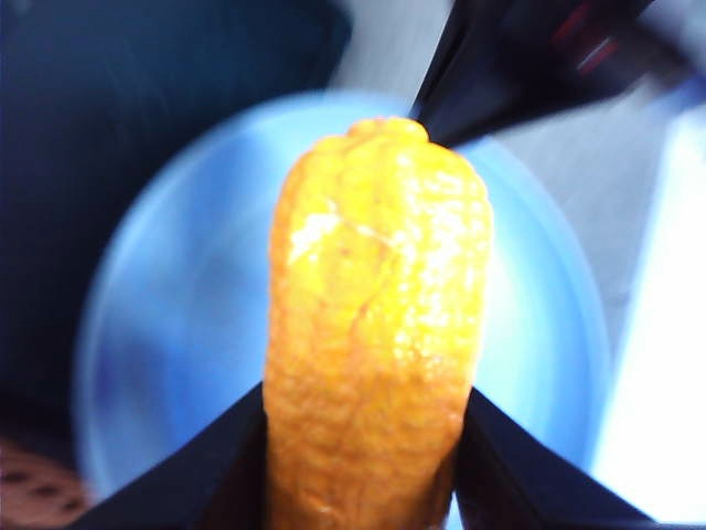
### Checking: how far is the point at (559, 487) from my camera right now?
A: 17.0 cm B: 11.2 cm C: 7.4 cm
C

### Please report the distance between the lens and the corn near (375, 330).
A: 8.1 cm B: 4.4 cm
A

### what depth is the point at (686, 447) at
A: 56.6 cm B: 31.9 cm C: 10.1 cm D: 18.0 cm
B

### Determine whether the point at (448, 244) or the point at (7, 300) is closer to the camera.
A: the point at (7, 300) B: the point at (448, 244)
B

### How far is it from the point at (482, 357) over to the corn near (375, 330)?
A: 19.3 cm B: 12.0 cm C: 31.1 cm
A

### As seen in the photo, which lies farther from the camera: the point at (544, 104) or the point at (132, 476)?
A: the point at (132, 476) B: the point at (544, 104)
A

### Range to the point at (482, 357)?
A: 26.0 cm B: 49.8 cm C: 13.6 cm D: 7.1 cm
A

### Using depth, how far is the point at (559, 487) from the point at (448, 244)?
A: 0.9 cm B: 2.5 cm C: 1.5 cm D: 4.1 cm
D

